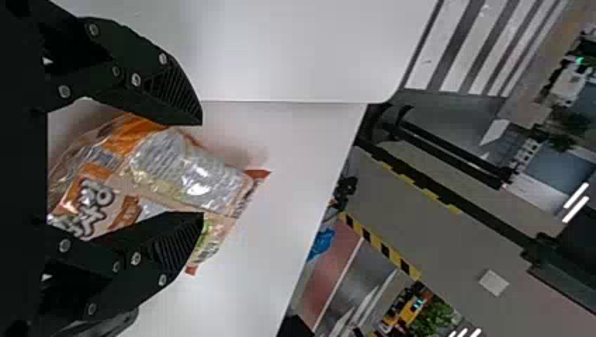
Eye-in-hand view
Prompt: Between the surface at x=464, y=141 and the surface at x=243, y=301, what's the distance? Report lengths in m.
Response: 4.9

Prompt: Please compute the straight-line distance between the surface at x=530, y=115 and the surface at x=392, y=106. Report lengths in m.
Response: 4.6

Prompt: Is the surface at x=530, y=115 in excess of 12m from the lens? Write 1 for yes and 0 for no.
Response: 0

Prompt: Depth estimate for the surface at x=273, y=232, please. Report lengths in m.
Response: 0.6

